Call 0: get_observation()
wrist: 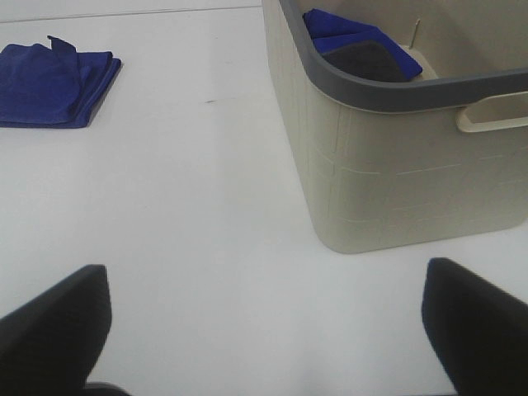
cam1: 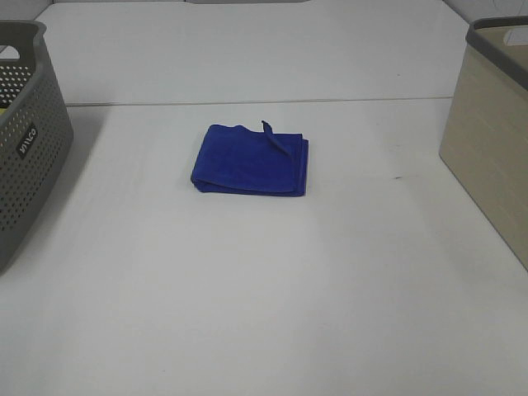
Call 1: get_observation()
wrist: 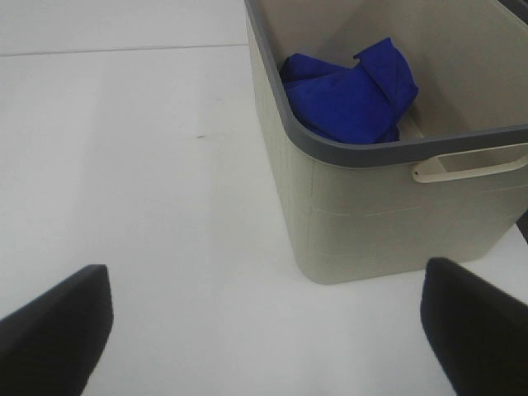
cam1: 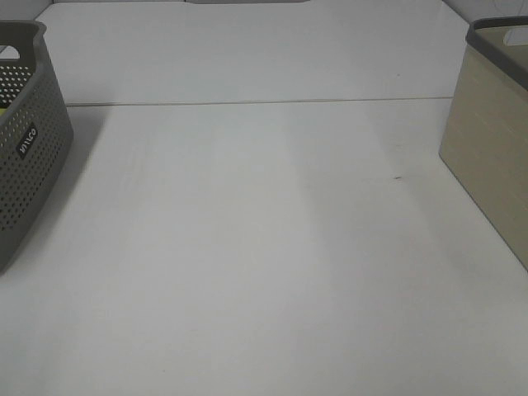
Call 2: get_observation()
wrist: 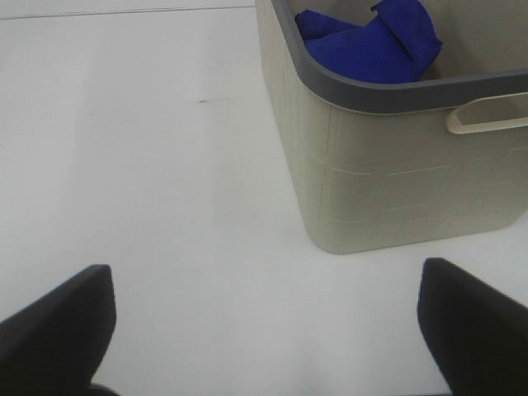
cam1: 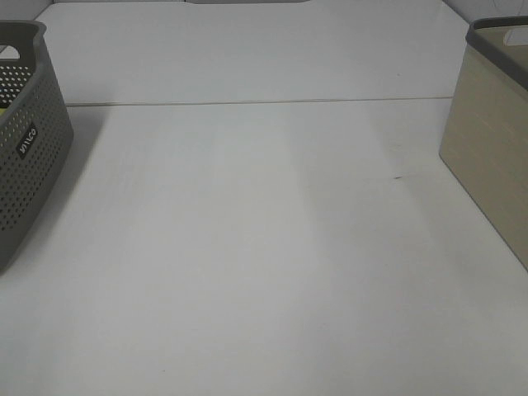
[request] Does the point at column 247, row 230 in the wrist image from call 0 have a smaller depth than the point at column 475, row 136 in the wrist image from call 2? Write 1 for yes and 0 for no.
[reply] 0
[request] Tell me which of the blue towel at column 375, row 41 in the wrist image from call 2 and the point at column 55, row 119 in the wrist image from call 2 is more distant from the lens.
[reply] The point at column 55, row 119 in the wrist image from call 2.
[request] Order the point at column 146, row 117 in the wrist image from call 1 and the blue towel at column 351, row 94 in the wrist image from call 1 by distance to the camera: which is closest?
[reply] The blue towel at column 351, row 94 in the wrist image from call 1.
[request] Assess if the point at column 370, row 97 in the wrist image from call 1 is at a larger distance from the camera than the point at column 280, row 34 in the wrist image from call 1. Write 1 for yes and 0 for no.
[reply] 0
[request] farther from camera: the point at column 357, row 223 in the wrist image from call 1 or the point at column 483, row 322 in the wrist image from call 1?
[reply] The point at column 357, row 223 in the wrist image from call 1.
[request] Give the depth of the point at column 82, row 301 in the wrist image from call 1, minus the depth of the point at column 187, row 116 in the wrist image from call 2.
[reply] -0.426 m.
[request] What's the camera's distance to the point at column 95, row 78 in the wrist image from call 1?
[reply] 0.678 m.
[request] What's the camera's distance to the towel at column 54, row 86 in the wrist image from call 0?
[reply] 0.535 m.
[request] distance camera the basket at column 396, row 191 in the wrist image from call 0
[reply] 0.314 m.
